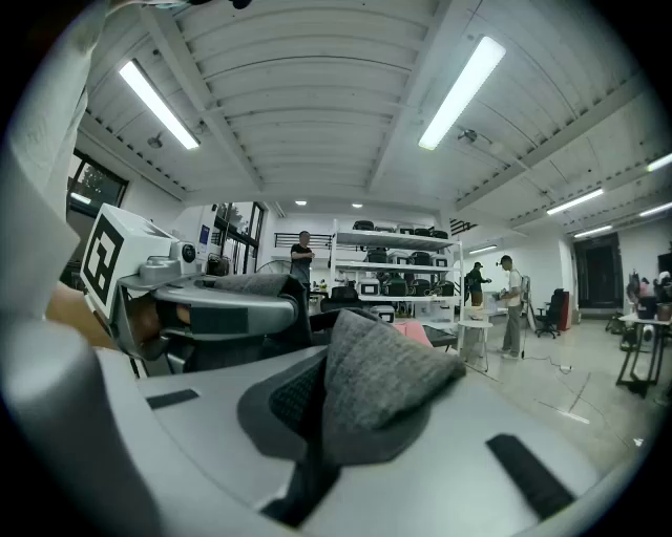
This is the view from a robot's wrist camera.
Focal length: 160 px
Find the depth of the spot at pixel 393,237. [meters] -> 2.205 m
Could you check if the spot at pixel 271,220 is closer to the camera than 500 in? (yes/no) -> yes
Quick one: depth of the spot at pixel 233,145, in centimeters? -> 154.4 cm
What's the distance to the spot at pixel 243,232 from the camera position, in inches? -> 233.9 in
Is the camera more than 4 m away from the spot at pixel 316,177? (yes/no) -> no
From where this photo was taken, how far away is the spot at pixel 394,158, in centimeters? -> 198.2 cm
